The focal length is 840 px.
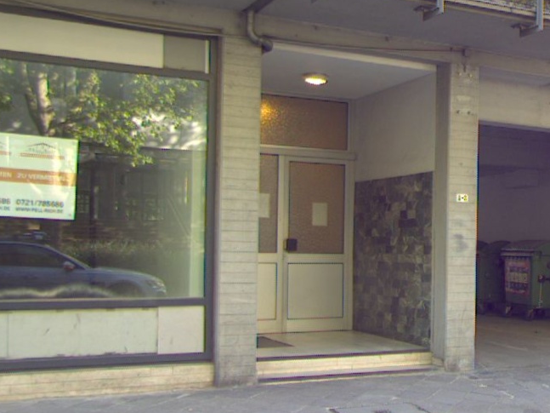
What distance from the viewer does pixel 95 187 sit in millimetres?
16309

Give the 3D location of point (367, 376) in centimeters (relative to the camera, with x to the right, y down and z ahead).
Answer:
(96, 168, 856)

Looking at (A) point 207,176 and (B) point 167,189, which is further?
(B) point 167,189

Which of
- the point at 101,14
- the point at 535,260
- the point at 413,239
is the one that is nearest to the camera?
the point at 101,14

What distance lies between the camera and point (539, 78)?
1037 cm

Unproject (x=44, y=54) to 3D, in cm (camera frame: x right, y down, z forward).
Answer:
(-199, -129, 808)

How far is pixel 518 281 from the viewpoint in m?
15.0

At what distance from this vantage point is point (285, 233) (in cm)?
1125

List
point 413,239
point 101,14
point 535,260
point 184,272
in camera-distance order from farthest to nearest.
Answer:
point 535,260 > point 413,239 > point 184,272 > point 101,14

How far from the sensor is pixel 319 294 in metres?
11.4

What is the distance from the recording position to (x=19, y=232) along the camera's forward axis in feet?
70.3

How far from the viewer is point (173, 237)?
31.1 ft

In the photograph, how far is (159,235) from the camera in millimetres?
10212

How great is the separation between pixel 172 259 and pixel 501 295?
805cm

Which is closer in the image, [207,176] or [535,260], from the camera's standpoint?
[207,176]

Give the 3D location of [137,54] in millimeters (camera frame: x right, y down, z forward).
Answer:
(-1237, -1363, 8310)

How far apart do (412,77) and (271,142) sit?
2.18 meters

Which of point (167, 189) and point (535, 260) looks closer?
point (167, 189)

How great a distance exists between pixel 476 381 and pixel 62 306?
401 cm

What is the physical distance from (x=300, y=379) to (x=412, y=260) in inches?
81.4

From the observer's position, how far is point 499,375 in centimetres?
863

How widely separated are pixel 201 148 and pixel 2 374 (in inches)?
104

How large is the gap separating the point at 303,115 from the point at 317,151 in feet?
1.63
